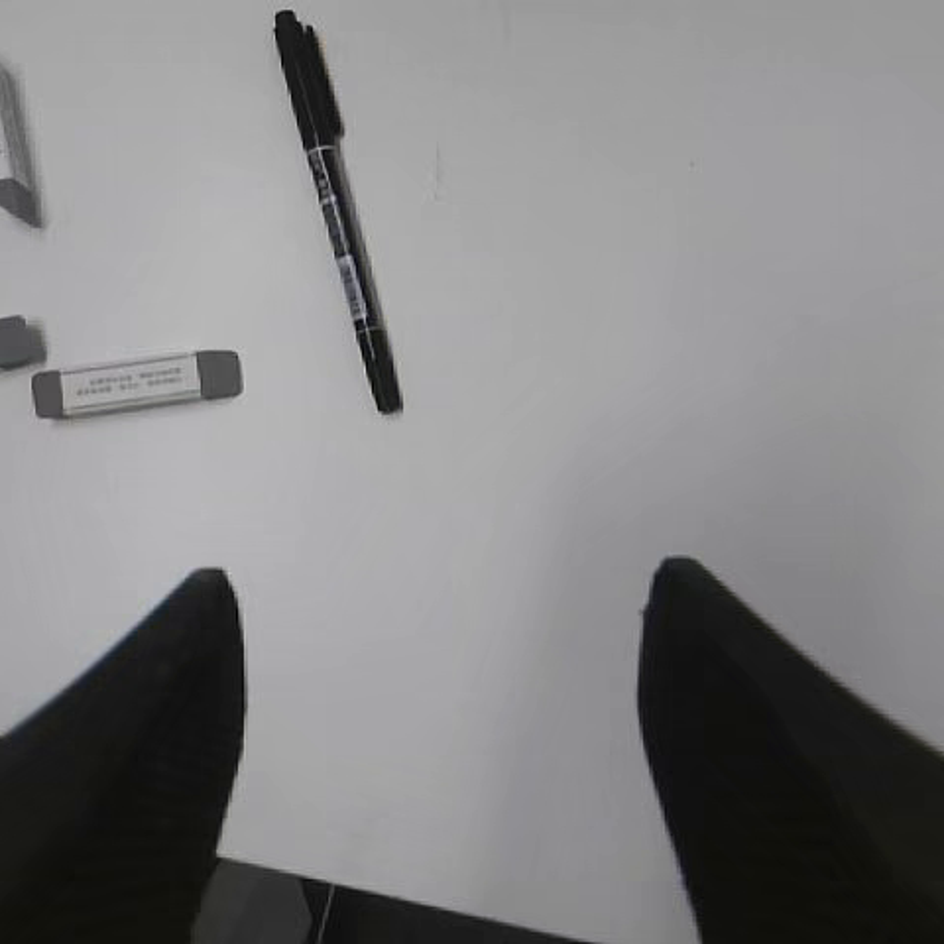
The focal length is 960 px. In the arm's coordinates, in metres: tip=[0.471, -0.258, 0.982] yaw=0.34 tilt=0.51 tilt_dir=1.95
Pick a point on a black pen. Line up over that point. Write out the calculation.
Black pen: pixel (315, 107)
Spot straight below the gripper: (448, 559)
Offset right in the image ≈ -0.042 m
Offset up in the image ≈ 0.150 m
Image right, in the arm's axes = (cos(yaw), sin(yaw)) = (cos(0.34), sin(0.34)) = (0.943, 0.333)
Image up, in the arm's axes = (-sin(yaw), cos(yaw)) = (-0.333, 0.943)
Move = offset right × image right + offset up × image up = -0.042 × (0.943, 0.333) + 0.150 × (-0.333, 0.943) = (-0.090, 0.127) m
Goal = tip + move = (0.471, -0.258) + (-0.090, 0.127) = (0.381, -0.131) m
Length of the move = √((-0.090)² + 0.127²) = 0.156 m
Lined up already (within 0.02 m)? 0.156 ≥ 0.02, so no
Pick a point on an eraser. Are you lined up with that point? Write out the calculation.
Eraser: pixel (209, 374)
Spot straight below the gripper: (448, 559)
Offset right in the image ≈ -0.077 m
Offset up in the image ≈ 0.061 m
Image right, in the arm's axes = (cos(yaw), sin(yaw)) = (cos(0.34), sin(0.34)) = (0.943, 0.333)
Image up, in the arm's axes = (-sin(yaw), cos(yaw)) = (-0.333, 0.943)
Move = offset right × image right + offset up × image up = -0.077 × (0.943, 0.333) + 0.061 × (-0.333, 0.943) = (-0.093, 0.032) m
Goal = tip + move = (0.471, -0.258) + (-0.093, 0.032) = (0.378, -0.226) m
Length of the move = √((-0.093)² + 0.032²) = 0.098 m
Lined up (within 0.02 m)? 0.098 ≥ 0.02, so no
